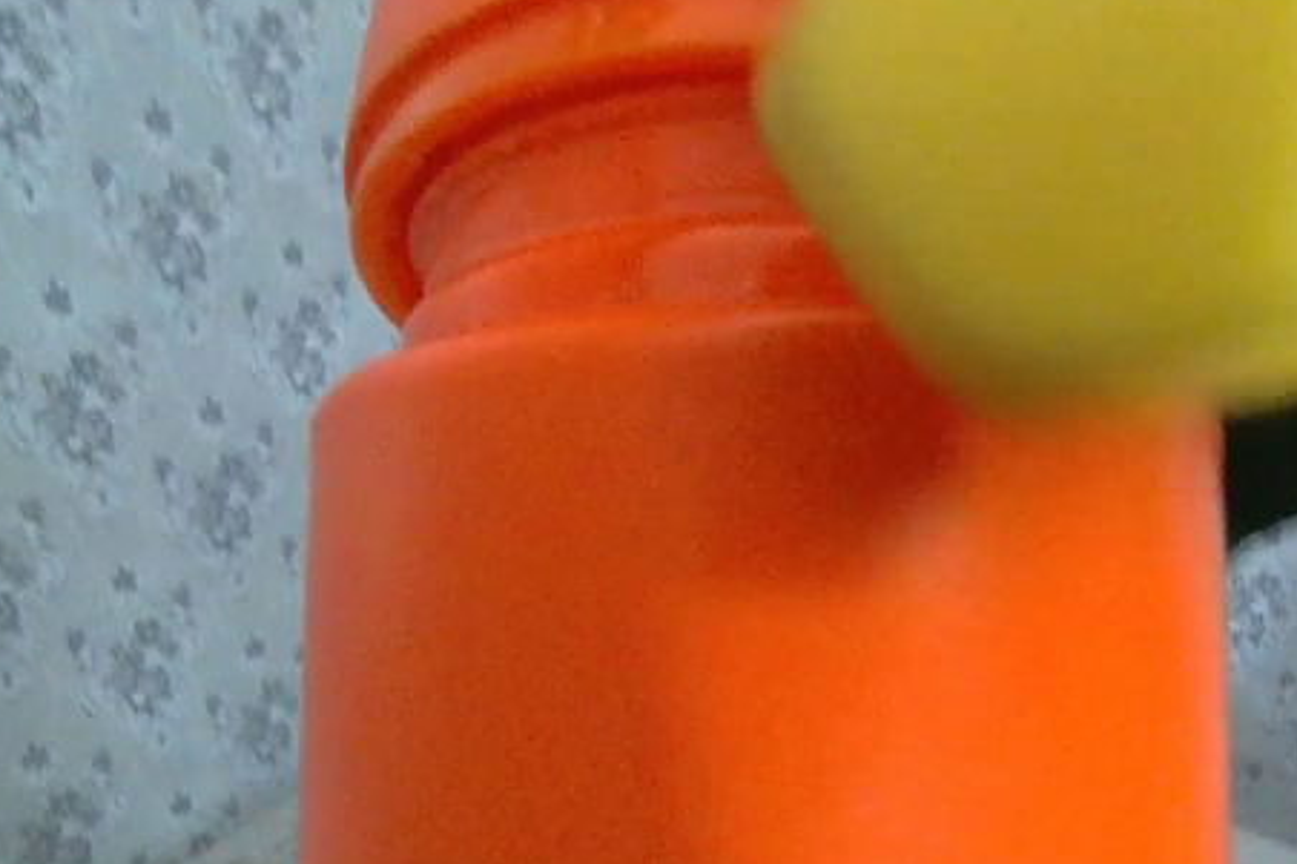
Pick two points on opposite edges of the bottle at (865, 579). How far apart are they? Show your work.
Real size ≈ 4.7 cm
Endpoints: (311, 579), (1220, 579)
Size in pixels = 1220 − 311 = 909 px
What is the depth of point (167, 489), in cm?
52.3
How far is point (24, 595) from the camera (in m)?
0.478
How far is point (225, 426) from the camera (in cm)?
54.0
